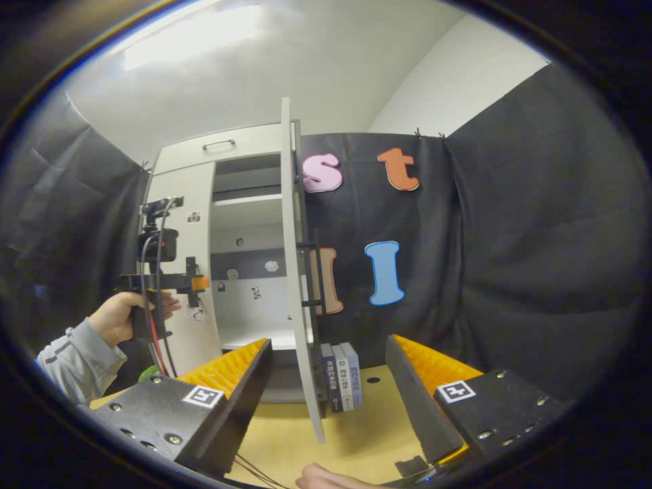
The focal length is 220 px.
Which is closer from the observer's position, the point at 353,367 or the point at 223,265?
the point at 353,367

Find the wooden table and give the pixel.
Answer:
(359, 428)

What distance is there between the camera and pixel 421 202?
0.994m

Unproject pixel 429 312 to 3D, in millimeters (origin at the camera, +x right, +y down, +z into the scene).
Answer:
(490, 360, 900)

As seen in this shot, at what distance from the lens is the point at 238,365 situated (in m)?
0.102

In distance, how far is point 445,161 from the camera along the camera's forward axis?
1.022 meters

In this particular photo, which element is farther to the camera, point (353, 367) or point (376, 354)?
point (376, 354)

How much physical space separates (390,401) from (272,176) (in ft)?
3.405

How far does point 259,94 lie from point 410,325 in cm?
249.4

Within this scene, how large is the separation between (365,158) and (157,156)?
95.5 cm

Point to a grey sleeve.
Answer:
[70, 363]

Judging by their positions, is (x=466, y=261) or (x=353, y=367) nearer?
(x=353, y=367)

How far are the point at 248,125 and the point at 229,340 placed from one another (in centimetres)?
82.1

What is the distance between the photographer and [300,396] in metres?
0.550

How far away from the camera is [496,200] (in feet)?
2.380

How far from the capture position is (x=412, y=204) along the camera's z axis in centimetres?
98.5

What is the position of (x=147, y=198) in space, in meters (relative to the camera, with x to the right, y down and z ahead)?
(-0.588, -0.176, 0.520)

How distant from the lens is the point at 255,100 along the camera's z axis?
66.41 inches

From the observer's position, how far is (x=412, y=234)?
958mm
